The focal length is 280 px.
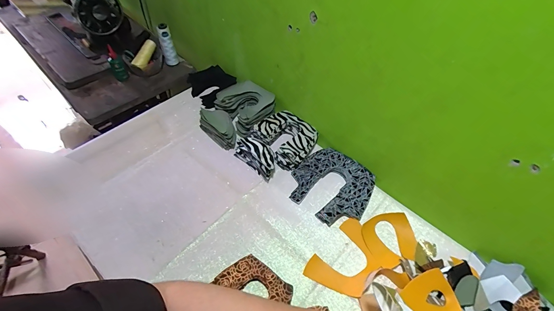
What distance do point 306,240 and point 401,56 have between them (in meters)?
0.43

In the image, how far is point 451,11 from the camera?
0.43m

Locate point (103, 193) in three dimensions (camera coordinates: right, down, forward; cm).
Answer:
(-43.7, 9.5, 71.2)

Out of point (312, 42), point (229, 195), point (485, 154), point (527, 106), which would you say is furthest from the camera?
point (229, 195)

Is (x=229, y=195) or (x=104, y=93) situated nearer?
(x=229, y=195)

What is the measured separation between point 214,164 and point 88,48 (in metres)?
0.73

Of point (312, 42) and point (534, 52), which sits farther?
point (312, 42)

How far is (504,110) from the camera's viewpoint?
0.45 meters

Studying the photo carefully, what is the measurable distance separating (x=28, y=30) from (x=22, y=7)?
0.37 m

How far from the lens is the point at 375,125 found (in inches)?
26.13

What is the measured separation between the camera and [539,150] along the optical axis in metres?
0.44

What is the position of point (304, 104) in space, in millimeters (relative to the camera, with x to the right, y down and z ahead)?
(76, -141, 782)

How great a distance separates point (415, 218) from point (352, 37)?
0.45 meters

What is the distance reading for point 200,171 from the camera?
75.4cm

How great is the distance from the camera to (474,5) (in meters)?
0.40

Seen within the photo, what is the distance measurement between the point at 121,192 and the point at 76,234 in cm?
12.8

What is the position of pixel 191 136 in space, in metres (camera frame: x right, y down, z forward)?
(-0.252, -0.055, 0.834)

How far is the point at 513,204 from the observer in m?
0.51

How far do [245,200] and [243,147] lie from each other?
13.9 centimetres

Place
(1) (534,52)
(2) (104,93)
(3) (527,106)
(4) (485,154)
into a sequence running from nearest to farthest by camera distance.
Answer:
1. (1) (534,52)
2. (3) (527,106)
3. (4) (485,154)
4. (2) (104,93)

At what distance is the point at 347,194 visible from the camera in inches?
27.51

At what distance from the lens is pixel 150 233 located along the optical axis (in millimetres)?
648

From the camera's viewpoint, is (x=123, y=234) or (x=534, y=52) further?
(x=123, y=234)
